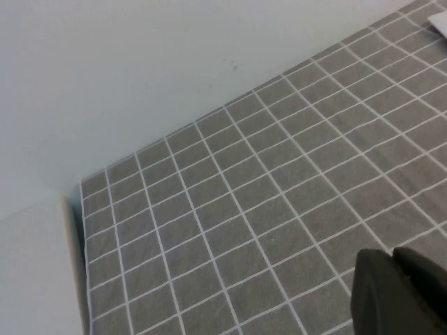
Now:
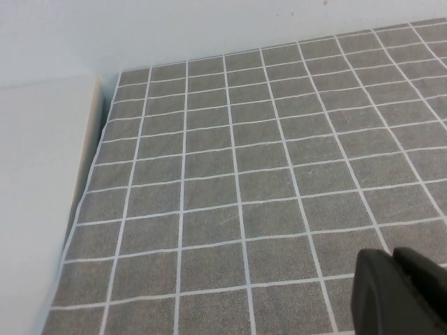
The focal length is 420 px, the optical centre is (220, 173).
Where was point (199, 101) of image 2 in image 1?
[159, 193]
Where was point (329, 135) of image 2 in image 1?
[277, 195]
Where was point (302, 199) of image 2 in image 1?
[274, 268]
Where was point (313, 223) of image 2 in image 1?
[289, 290]
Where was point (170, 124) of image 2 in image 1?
[142, 225]
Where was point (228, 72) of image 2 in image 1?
[174, 154]
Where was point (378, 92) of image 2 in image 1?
[305, 139]
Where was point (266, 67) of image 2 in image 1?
[205, 139]
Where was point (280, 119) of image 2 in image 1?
[233, 191]
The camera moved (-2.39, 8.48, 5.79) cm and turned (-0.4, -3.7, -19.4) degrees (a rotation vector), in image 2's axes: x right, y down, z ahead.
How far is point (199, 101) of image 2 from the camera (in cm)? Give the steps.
Match in image 1: (159, 193)
Lens distortion: small
Corrected for the turn = (159, 193) rotated by (0.4, 3.7, 19.4) degrees = (183, 173)
Disparity in y = 173 - 101 = 72 px
Pixels from centre = 173 - 173 = 0 px
Depth = (focal length · move down - pixels from centre · move ahead) / disparity = (420 · 8.48 - 0 · 5.79) / 72 = (3561.6 - 0) / 72 = 3561.6 / 72 = 49.5 cm
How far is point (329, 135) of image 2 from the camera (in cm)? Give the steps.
Match in image 1: (277, 195)
Lens distortion: small
Corrected for the turn = (277, 195) rotated by (0.4, 3.7, 19.4) degrees = (294, 215)
Disparity in y = 215 - 135 = 80 px
Pixels from centre = 215 - 173 = 42 px
Depth = (focal length · move down - pixels from centre · move ahead) / disparity = (420 · 8.48 - 42 · 5.79) / 80 = (3561.6 - 243.18) / 80 = 3318.42 / 80 = 41.5 cm
